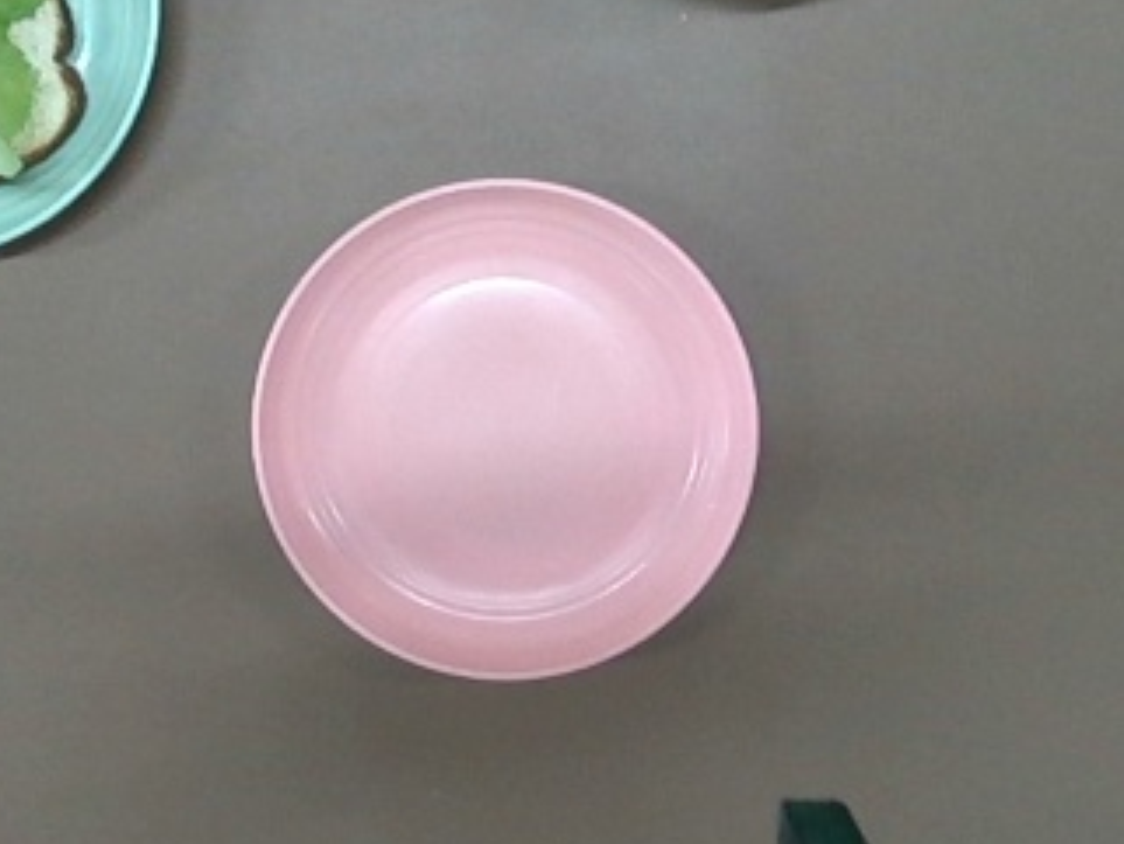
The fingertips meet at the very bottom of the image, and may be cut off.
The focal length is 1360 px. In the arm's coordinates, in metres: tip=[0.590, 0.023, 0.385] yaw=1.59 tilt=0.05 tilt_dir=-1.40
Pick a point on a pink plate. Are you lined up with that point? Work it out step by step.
Pink plate: pixel (509, 429)
Spot straight below the gripper: (489, 381)
Offset right in the picture ~ 0.008 m
Offset up in the picture ~ -0.019 m
Picture right, in the arm's axes = (cos(yaw), sin(yaw)) = (cos(1.59), sin(1.59)) = (-0.019, 1.000)
Picture up, in the arm's axes = (-sin(yaw), cos(yaw)) = (-1.000, -0.019)
Move = offset right * picture right + offset up * picture up = 0.008 * (-0.019, 1.000) + (-0.019) * (-1.000, -0.019) = (0.019, 0.008) m
New position = tip + move = (0.590, 0.023) + (0.019, 0.008) = (0.609, 0.031) m
Distance to move = sqrt(0.019**2 + 0.008**2) = 0.021 m
Lined up (within 0.02 m)? 0.021 >= 0.02, so no
